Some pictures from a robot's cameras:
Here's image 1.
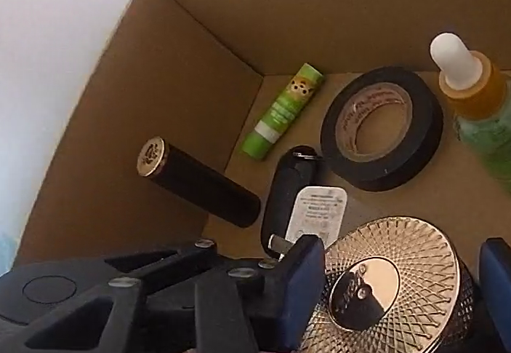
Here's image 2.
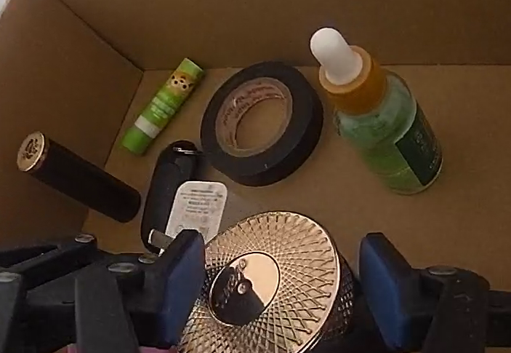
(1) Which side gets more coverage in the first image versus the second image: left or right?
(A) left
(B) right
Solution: (A)
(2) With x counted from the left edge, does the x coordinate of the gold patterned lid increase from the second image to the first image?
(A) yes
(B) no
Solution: (A)
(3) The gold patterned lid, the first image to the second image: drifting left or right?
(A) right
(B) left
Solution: (B)
